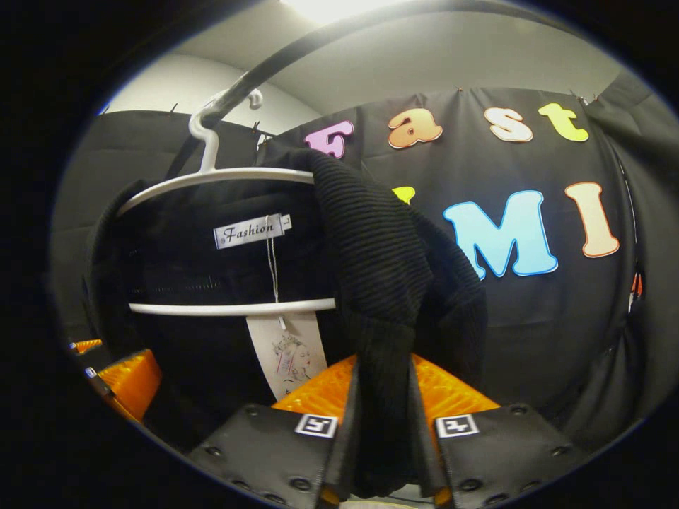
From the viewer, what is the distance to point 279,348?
0.466 feet

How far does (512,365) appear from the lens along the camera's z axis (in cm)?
48.5

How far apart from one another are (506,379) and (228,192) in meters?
0.876

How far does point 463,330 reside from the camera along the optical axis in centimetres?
12.9

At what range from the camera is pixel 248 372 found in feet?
0.462

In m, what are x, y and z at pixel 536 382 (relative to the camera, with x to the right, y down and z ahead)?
(0.631, 0.503, 0.418)

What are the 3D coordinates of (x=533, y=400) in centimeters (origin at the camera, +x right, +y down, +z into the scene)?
(64.3, 60.4, 40.1)

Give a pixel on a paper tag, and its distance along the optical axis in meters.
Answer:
[285,353], 0.142 meters

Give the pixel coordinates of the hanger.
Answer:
(214,177)

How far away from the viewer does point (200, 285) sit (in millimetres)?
141

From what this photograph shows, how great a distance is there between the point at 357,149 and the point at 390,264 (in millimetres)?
960

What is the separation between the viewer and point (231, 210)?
147mm

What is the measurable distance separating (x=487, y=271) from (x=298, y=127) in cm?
124.5

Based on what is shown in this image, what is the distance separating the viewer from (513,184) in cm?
55.5

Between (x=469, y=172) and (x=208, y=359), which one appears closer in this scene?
(x=208, y=359)

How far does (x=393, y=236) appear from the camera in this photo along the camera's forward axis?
0.117m

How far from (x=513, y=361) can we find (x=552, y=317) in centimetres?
21.1

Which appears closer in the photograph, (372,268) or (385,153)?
(372,268)

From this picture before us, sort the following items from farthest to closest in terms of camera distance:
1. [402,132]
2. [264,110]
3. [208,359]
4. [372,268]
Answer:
[264,110] > [402,132] > [208,359] > [372,268]
